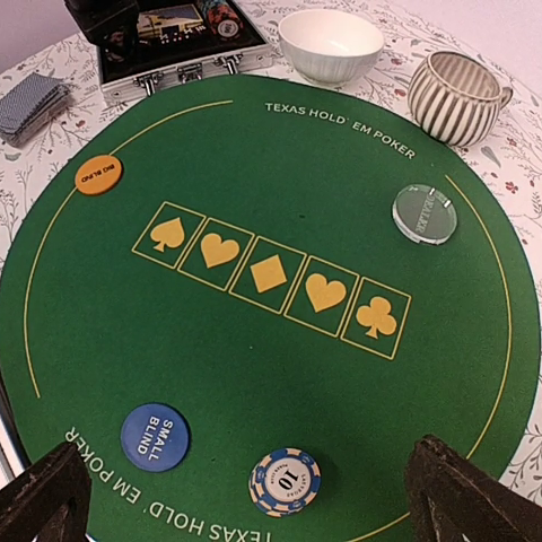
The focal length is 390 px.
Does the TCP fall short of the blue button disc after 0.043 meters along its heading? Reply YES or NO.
YES
